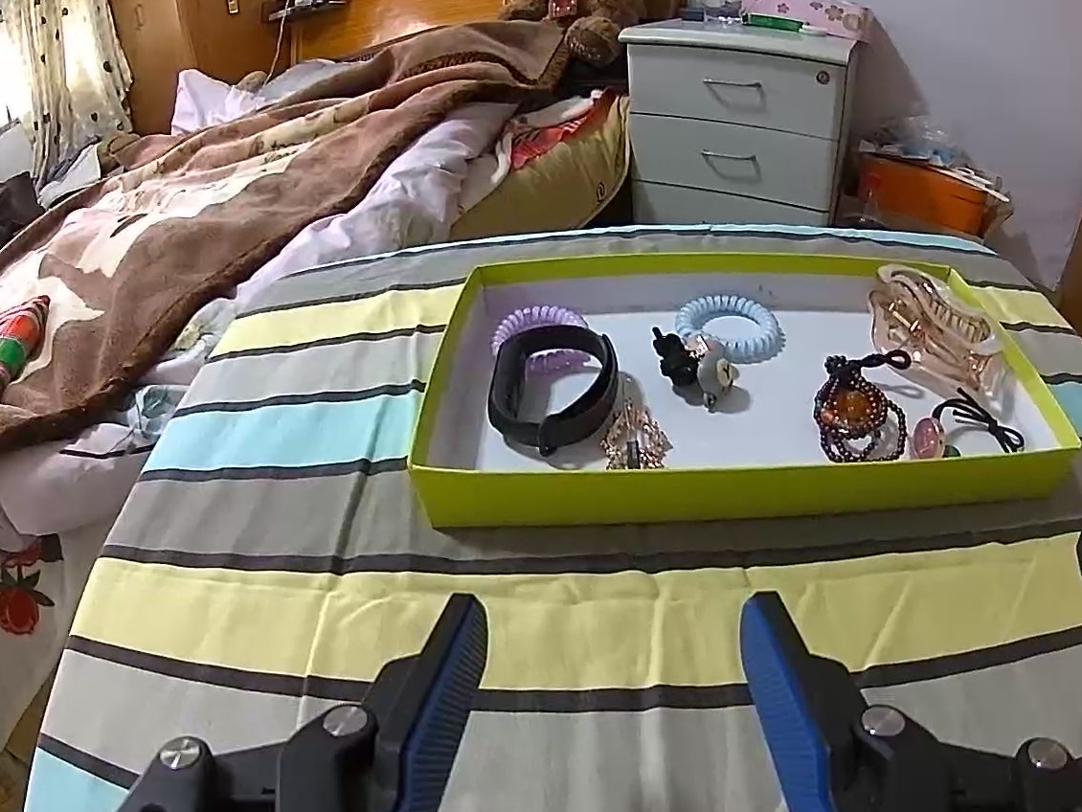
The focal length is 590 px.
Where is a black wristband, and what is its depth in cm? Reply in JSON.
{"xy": [563, 428], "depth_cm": 23.6}
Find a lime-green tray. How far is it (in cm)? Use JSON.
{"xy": [457, 497], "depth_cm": 20.8}
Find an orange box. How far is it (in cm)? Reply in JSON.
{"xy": [919, 191], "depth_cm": 102.2}
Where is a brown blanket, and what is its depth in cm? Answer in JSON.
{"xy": [143, 246], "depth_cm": 56.8}
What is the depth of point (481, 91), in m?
0.811
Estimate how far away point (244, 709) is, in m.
0.168
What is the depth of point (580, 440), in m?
0.244
